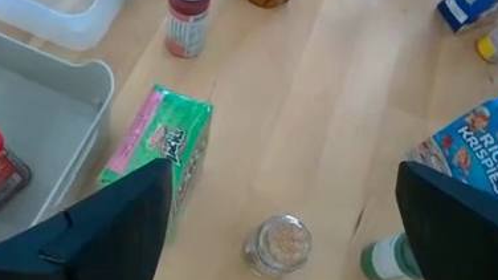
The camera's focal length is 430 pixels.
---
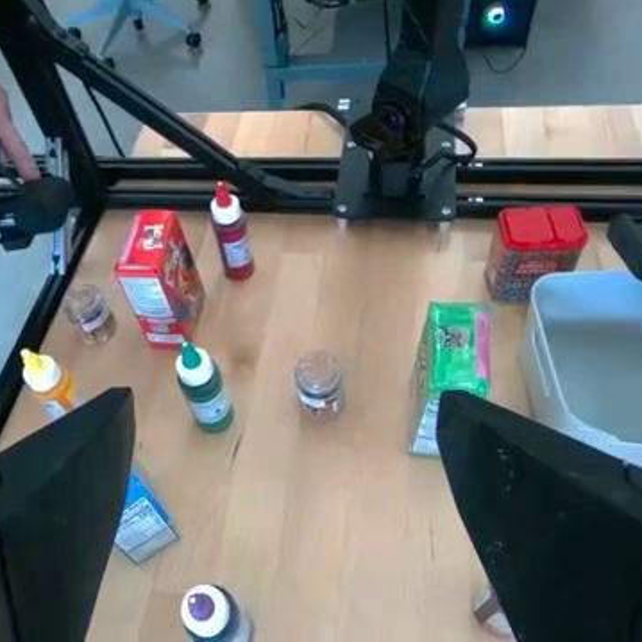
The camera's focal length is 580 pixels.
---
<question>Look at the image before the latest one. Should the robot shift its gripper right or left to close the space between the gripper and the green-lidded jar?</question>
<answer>right</answer>
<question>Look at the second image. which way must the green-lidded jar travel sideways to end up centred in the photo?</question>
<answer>right</answer>
